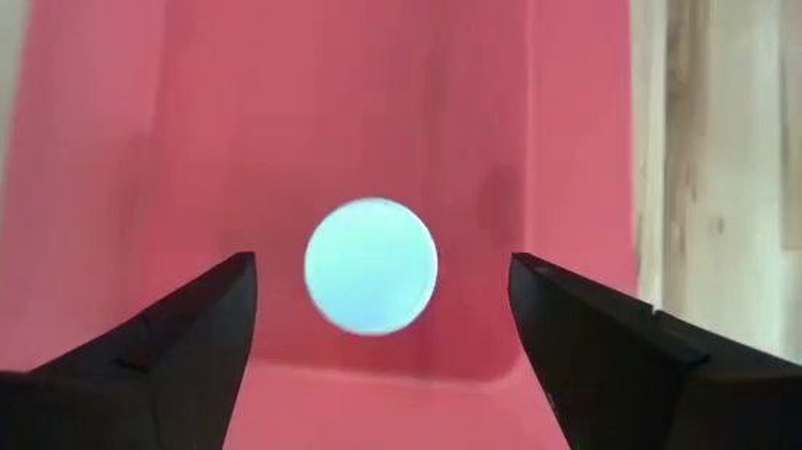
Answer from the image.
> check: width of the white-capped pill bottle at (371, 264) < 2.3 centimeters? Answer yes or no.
no
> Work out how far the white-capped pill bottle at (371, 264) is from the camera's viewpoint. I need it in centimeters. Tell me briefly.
The depth is 12.7 centimeters.
